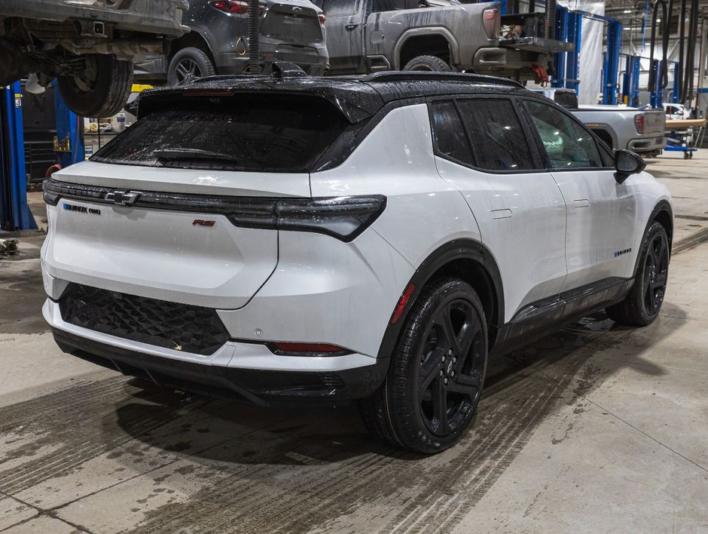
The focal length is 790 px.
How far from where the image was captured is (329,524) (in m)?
2.79

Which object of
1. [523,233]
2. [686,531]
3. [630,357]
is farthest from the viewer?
[630,357]

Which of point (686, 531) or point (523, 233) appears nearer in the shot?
point (686, 531)

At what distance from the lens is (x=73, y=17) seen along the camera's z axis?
5764 millimetres

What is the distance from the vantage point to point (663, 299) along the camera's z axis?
6.03 meters

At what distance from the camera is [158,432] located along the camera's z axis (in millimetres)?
3592

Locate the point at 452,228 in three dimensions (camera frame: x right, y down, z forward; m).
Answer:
(0.41, -0.16, 3.26)

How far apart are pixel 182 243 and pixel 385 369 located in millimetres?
895

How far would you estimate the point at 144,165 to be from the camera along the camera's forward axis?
3204 mm

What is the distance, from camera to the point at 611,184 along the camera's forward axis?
473cm

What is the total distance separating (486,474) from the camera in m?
3.21

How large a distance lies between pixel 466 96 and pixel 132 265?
69.2 inches

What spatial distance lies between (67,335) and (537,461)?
2035 mm

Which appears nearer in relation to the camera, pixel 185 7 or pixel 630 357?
pixel 630 357

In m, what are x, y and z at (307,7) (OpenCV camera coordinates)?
(-0.57, -3.17, 9.63)

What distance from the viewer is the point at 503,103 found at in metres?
4.04

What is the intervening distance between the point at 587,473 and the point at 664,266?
2.97m

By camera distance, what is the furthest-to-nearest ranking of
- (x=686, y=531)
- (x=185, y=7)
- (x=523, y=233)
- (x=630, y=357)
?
(x=185, y=7)
(x=630, y=357)
(x=523, y=233)
(x=686, y=531)

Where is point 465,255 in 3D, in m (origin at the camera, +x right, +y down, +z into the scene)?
(0.47, -0.05, 3.35)

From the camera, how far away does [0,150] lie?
903 centimetres

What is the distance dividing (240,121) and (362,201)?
687mm

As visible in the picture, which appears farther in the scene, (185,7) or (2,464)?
(185,7)

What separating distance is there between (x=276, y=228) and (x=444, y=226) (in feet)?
2.59
